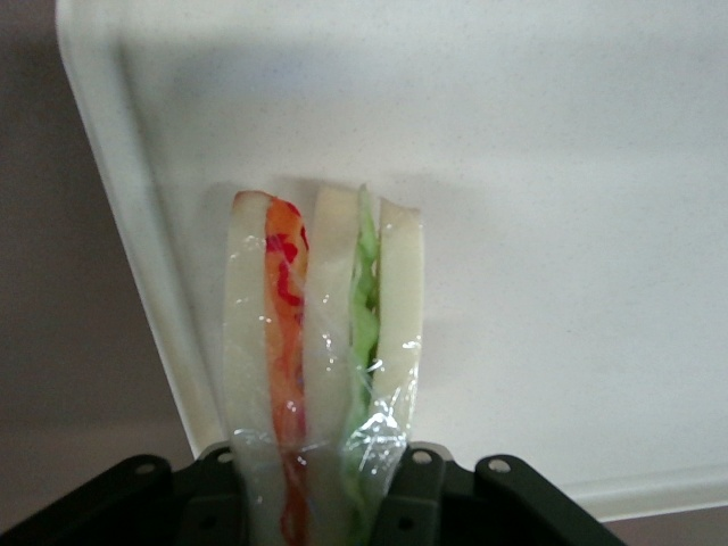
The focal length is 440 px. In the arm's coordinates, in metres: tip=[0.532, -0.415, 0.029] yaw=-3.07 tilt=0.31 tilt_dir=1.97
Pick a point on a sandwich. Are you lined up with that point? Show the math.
Sandwich: at (324, 330)
Going straight down, the gripper lands at: (331, 374)
Error right in the image ≈ -0.001 m
Error up in the image ≈ 0.058 m
Image right, in the arm's axes = (cos(yaw), sin(yaw)) = (cos(-3.07), sin(-3.07)) = (-0.997, -0.072)
Image up, in the arm's axes = (-sin(yaw), cos(yaw)) = (0.072, -0.997)
Move = error right × image right + error up × image up = -0.001 × (-0.997, -0.072) + 0.058 × (0.072, -0.997) = (0.005, -0.058) m
Goal = tip + move = (0.532, -0.415) + (0.005, -0.058) = (0.537, -0.473) m
Distance to move = √(0.005² + (-0.058)²) = 0.058 m
Lined up (within 0.02 m)? 0.058 ≥ 0.02, so no
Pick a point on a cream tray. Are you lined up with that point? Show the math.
Cream tray: at (546, 170)
Going straight down, the gripper lands at: (331, 374)
Error right in the image ≈ 0.079 m
Error up in the image ≈ 0.085 m
Image right, in the arm's axes = (cos(yaw), sin(yaw)) = (cos(-3.07), sin(-3.07)) = (-0.997, -0.072)
Image up, in the arm's axes = (-sin(yaw), cos(yaw)) = (0.072, -0.997)
Move = error right × image right + error up × image up = 0.079 × (-0.997, -0.072) + 0.085 × (0.072, -0.997) = (-0.073, -0.090) m
Goal = tip + move = (0.532, -0.415) + (-0.073, -0.090) = (0.459, -0.505) m
Distance to move = √((-0.073)² + (-0.090)²) = 0.116 m
Lined up (within 0.02 m)? 0.116 ≥ 0.02, so no
